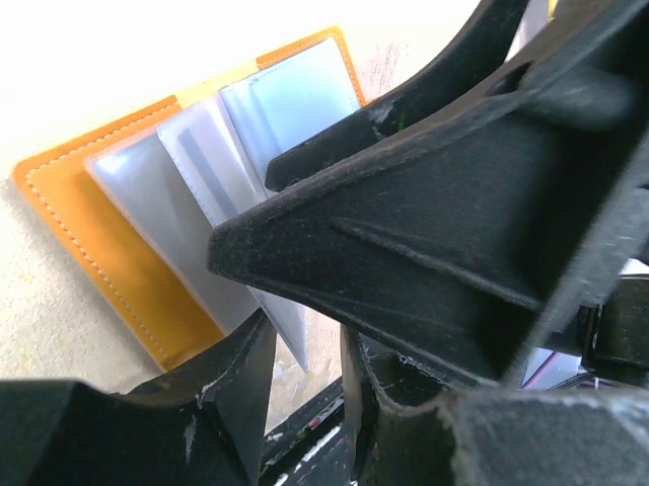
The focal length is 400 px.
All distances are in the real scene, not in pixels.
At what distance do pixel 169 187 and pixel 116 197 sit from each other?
1.8 cm

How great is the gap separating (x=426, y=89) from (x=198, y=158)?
8.8cm

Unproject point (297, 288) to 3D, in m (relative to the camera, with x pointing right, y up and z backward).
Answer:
(-0.008, -0.011, -0.102)

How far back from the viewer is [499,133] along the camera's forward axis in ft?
0.265

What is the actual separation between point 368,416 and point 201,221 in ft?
0.357

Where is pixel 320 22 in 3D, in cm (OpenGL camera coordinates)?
(-0.4, 11.1, -19.4)

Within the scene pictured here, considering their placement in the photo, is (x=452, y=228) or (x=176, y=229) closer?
(x=452, y=228)

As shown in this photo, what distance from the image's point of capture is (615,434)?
3.0 cm

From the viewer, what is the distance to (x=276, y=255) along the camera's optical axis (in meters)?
0.100

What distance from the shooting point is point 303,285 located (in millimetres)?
102

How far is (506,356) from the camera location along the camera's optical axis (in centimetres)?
9.1

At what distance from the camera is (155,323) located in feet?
0.479

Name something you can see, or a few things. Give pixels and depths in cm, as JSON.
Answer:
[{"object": "orange-tan card holder", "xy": [113, 253], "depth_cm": 13.4}]

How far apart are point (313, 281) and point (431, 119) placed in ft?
0.157

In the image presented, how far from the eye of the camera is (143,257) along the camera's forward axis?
14.1 centimetres

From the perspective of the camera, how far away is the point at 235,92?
15.9 cm

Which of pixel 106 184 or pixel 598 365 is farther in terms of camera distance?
pixel 598 365

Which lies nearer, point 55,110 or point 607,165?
point 607,165
